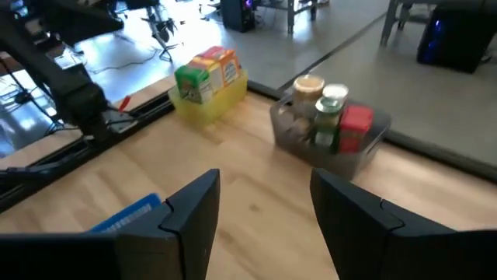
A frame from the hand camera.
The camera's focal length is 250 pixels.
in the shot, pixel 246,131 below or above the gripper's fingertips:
above
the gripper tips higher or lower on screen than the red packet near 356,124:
lower
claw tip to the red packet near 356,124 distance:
36.9cm
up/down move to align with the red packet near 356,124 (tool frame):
down: 6.9cm
